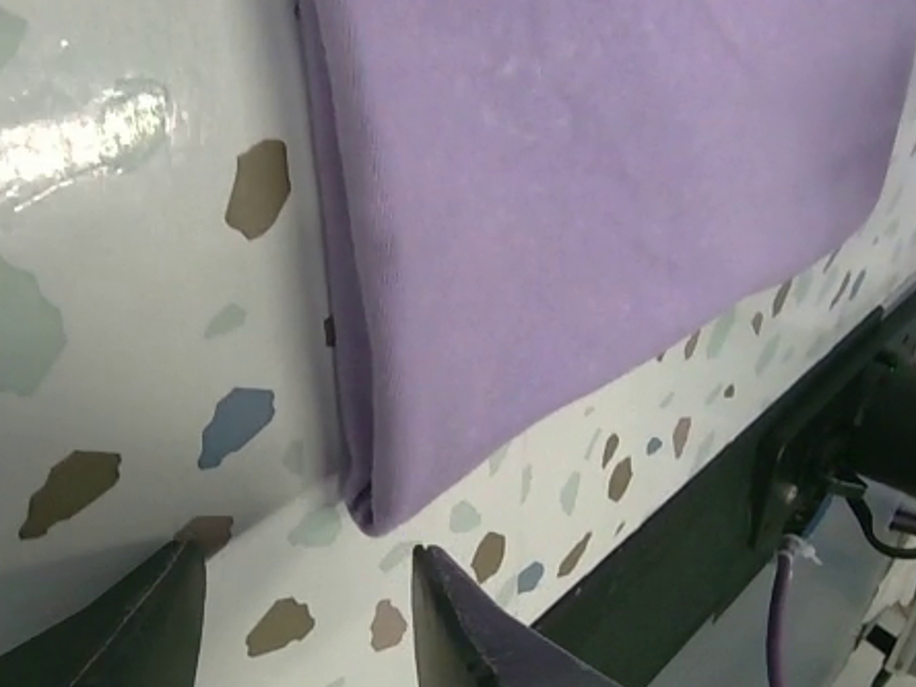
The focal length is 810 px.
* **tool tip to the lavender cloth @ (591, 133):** 10.5 cm
